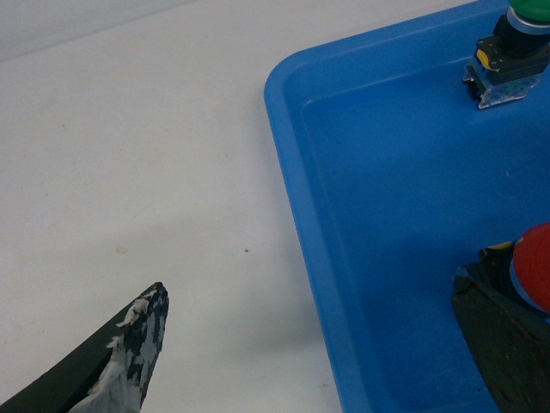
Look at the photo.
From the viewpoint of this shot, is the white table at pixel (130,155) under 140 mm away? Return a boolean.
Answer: False
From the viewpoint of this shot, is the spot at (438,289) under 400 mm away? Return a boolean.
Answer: True
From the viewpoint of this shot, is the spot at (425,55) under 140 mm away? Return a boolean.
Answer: False
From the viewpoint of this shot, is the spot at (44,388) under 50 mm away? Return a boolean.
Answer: False
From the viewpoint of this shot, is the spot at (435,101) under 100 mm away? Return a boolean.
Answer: False
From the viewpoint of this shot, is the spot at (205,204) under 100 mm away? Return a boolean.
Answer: False
